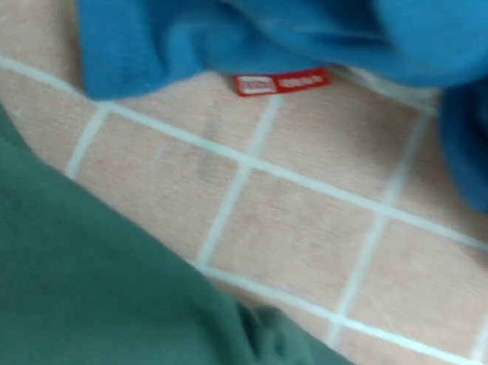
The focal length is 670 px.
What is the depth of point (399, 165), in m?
0.21
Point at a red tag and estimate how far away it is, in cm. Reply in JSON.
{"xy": [281, 80], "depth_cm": 19.7}
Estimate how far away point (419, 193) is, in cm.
21.0
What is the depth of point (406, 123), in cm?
21.2
